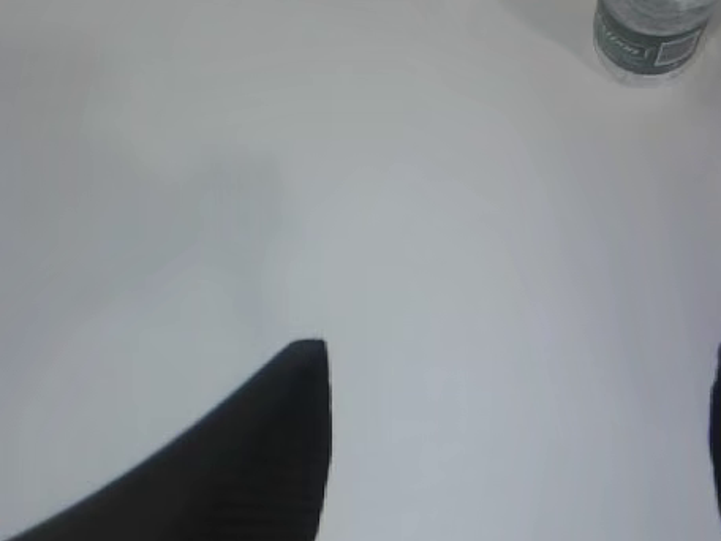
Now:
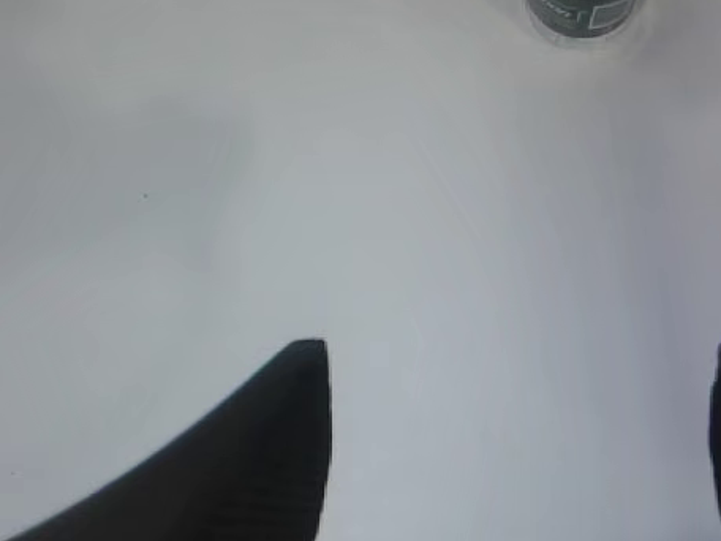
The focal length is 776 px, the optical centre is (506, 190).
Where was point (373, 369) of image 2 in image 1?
[447, 385]
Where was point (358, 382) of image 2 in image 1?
[432, 396]
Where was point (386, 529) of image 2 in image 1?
[457, 540]
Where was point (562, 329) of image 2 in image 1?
[627, 352]
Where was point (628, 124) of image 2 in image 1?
[692, 156]
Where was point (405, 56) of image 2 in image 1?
[481, 92]
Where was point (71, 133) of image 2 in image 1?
[180, 162]
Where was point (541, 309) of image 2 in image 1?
[608, 331]
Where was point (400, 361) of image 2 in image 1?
[473, 378]
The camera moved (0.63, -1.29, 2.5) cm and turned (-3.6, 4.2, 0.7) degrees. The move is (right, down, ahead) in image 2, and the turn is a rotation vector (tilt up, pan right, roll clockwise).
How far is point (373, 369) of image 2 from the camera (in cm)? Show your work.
Match in image 1: (447, 385)
Lens distortion: small
With the camera's turn undone = (447, 385) rotated by (3.6, -4.2, -0.7) degrees = (393, 336)
Shift in y = 336 - 369 = -33 px
Pixels from centre = 336 - 190 = 146 px
Depth = (focal length · move down - pixels from centre · move ahead) / shift = (776 · (-1.29) - 146 · 2.5) / (-33) = (-1001.04 - 365) / (-33) = -1366.04 / (-33) = 41.4 cm
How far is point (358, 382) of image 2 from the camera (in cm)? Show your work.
Match in image 1: (432, 396)
Lens distortion: small
With the camera's turn undone = (432, 396) rotated by (3.6, -4.2, -0.7) degrees = (378, 348)
Shift in y = 348 - 382 = -34 px
Pixels from centre = 348 - 190 = 158 px
Depth = (focal length · move down - pixels from centre · move ahead) / shift = (776 · (-1.29) - 158 · 2.5) / (-34) = (-1001.04 - 395) / (-34) = -1396.04 / (-34) = 41.1 cm
